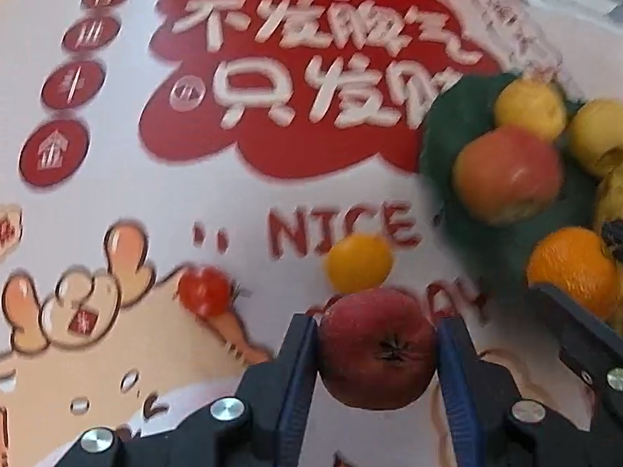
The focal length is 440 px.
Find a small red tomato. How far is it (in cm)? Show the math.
Position in the image: (203, 289)
Edges: (205, 265), (205, 318)
Apparent span = 318 - 265 = 53 px
Real span: about 2.6 cm
Depth = focal length * real span / apparent span = 440 * 2.6 / 53 = 21.6 cm
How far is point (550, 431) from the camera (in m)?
0.069
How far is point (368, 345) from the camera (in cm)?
10.7
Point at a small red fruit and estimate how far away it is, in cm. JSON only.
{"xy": [379, 340], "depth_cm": 10.8}
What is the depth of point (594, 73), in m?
0.460
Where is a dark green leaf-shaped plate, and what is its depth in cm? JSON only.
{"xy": [498, 253], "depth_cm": 26.4}
